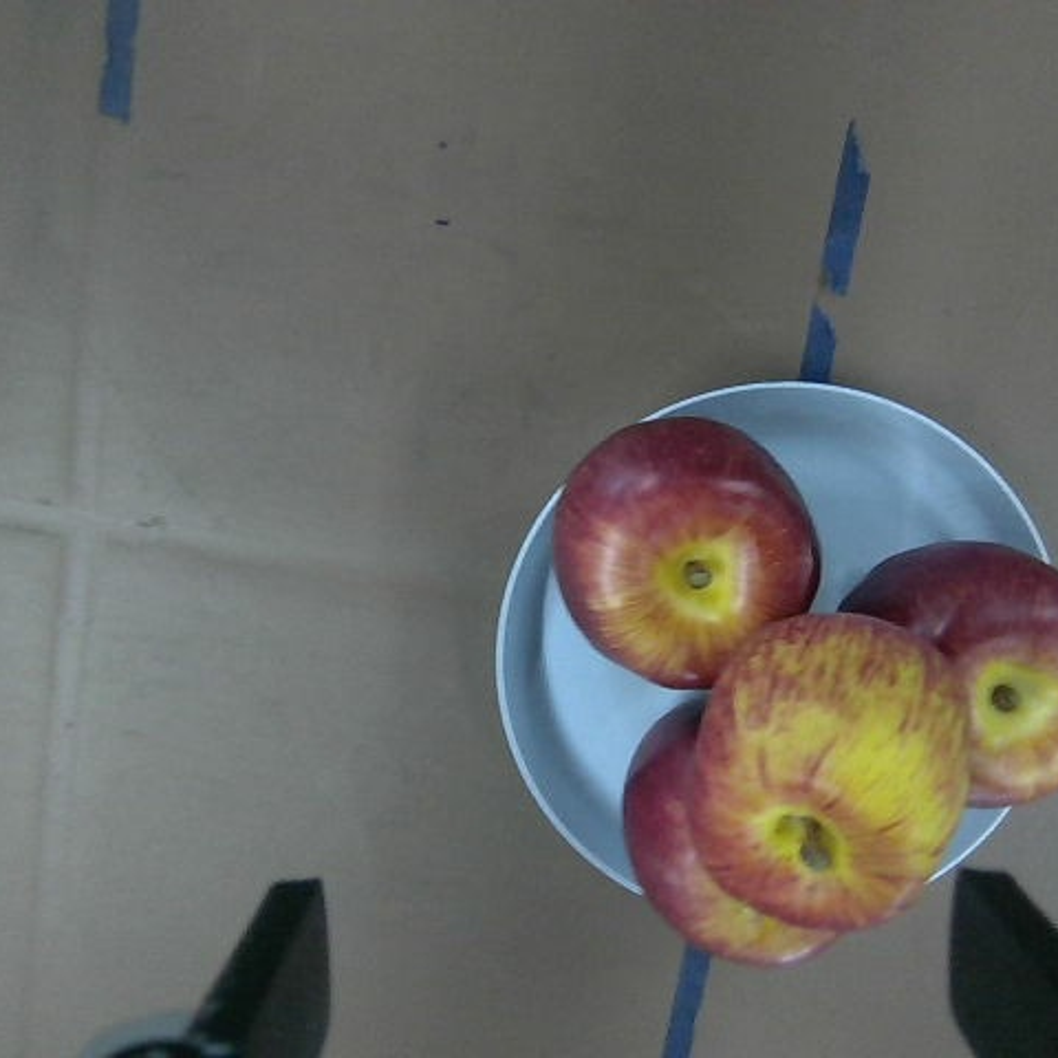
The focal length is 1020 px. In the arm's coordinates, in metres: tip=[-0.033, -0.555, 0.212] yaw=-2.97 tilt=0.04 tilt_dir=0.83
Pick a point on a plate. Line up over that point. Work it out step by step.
Plate: pixel (889, 483)
Spot straight below the gripper: (613, 631)
Offset right in the image: about 0.092 m
Offset up in the image: about 0.050 m
Image right, in the arm's axes = (cos(yaw), sin(yaw)) = (cos(-2.97), sin(-2.97)) = (-0.985, -0.171)
Image up, in the arm's axes = (-sin(yaw), cos(yaw)) = (0.171, -0.985)
Move = offset right * image right + offset up * image up = 0.092 * (-0.985, -0.171) + 0.050 * (0.171, -0.985) = (-0.082, -0.065) m
Goal = tip + move = (-0.033, -0.555) + (-0.082, -0.065) = (-0.115, -0.620) m
Length of the move = sqrt((-0.082)^2 + (-0.065)^2) = 0.105 m
Lined up already (within 0.02 m)? 0.105 >= 0.02, so no
